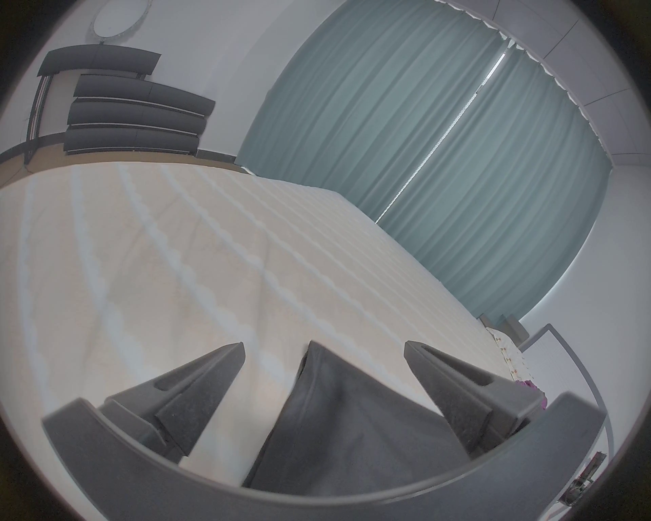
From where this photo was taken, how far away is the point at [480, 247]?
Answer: It's 1.1 metres away.
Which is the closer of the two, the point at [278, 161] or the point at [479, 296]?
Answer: The point at [479, 296], by the look of it.
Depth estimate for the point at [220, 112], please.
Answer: Close to 1.3 metres.
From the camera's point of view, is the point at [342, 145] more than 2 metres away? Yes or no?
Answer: No.
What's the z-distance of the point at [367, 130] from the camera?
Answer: It's 1.2 metres away.
